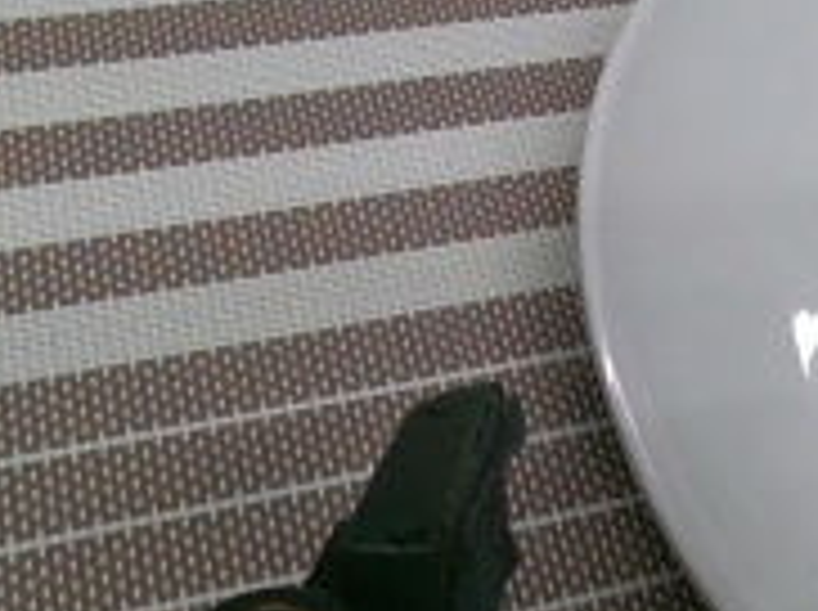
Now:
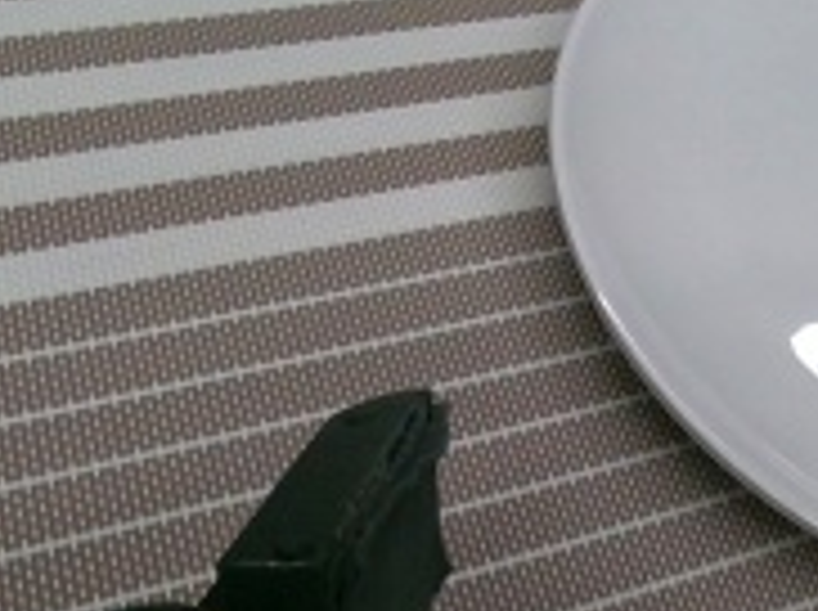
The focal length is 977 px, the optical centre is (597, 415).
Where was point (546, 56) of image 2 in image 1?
[588, 67]
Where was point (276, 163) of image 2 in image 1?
[206, 218]
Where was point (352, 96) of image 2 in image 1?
[320, 122]
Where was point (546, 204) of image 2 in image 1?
[572, 281]
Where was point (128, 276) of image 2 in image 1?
out of view
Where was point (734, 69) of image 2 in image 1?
out of view
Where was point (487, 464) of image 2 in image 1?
out of view
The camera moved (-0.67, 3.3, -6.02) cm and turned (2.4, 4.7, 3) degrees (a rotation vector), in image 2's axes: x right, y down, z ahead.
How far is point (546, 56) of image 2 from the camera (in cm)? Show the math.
Match in image 1: (588, 67)
Lens distortion: small
With the camera's turn undone = (588, 67) rotated by (-2.4, -4.7, -3) degrees = (491, 114)
Shift in y = 114 - 56 = 58 px
Pixels from centre = 114 - 415 = -301 px
Depth = (focal length · move down - pixels from centre · move ahead) / shift = (977 · 3.3 - (-301) · (-6.02)) / 58 = (3224.1 - 1812.02) / 58 = 1412.08 / 58 = 24.3 cm
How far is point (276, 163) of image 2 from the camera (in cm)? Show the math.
Match in image 1: (206, 218)
Lens distortion: small
With the camera's turn undone = (206, 218) rotated by (-2.4, -4.7, -3) degrees = (104, 277)
Shift in x = 104 - 276 = -172 px
Pixels from centre = 104 - 597 = -493 px
Depth = (focal length · move right - pixels from centre · move ahead) / shift = (977 · (-0.67) - (-493) · (-6.02)) / (-172) = (-654.59 - 2967.86) / (-172) = -3622.45 / (-172) = 21.1 cm
